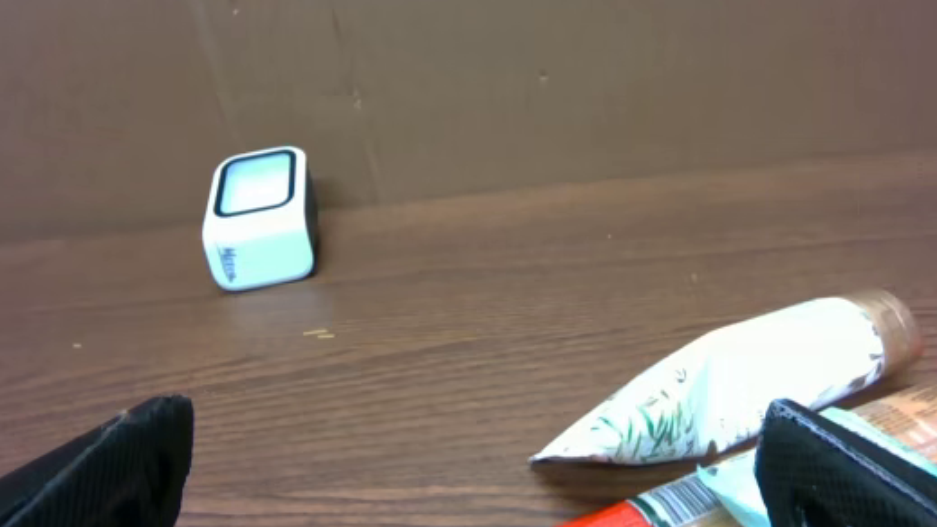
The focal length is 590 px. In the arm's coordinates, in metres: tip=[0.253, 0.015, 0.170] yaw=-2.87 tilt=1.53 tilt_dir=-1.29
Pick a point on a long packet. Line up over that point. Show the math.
Long packet: at (804, 354)
Going straight down, the gripper lands: below the image
Error right in the image ≈ 0.147 m
Error up in the image ≈ 0.163 m
Image right, in the arm's axes = (cos(yaw), sin(yaw)) = (cos(-2.87), sin(-2.87)) = (-0.963, -0.268)
Image up, in the arm's axes = (-sin(yaw), cos(yaw)) = (0.268, -0.963)
Move = error right × image right + error up × image up = 0.147 × (-0.963, -0.268) + 0.163 × (0.268, -0.963) = (-0.098, -0.196) m
Goal = tip + move = (0.253, 0.015) + (-0.098, -0.196) = (0.155, -0.181) m
Distance to move = √((-0.098)² + (-0.196)²) = 0.219 m
Lined up before the move (within 0.02 m)? 0.219 ≥ 0.02, so no
